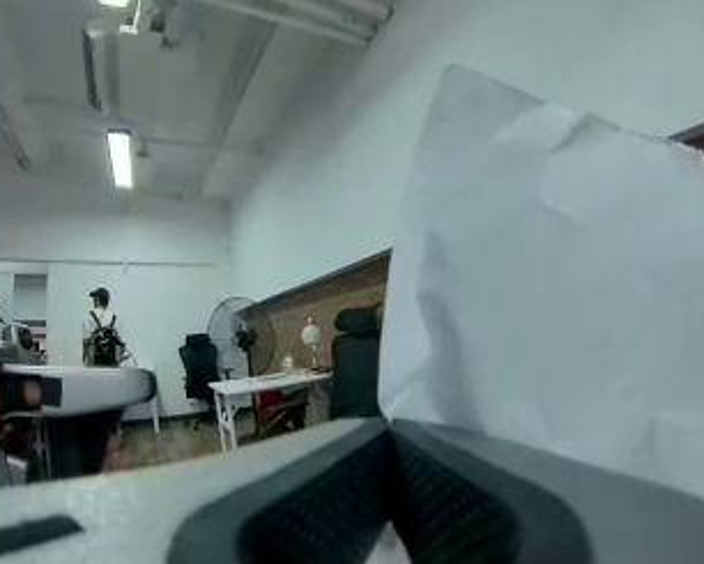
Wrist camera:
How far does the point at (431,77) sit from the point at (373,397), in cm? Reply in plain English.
From the point at (373,397) to the point at (431,77) it is 164.2 cm.
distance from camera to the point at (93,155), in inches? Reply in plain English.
From the viewpoint of this photo, the point at (93,155) is 152.0 in away.
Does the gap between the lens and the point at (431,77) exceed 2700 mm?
nope
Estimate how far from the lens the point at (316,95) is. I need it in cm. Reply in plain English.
The z-distance from the camera to the point at (316,95) is 253.7 cm.
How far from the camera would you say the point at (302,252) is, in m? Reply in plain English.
The point at (302,252) has a depth from the camera of 2.769 m.
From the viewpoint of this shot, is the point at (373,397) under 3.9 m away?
yep
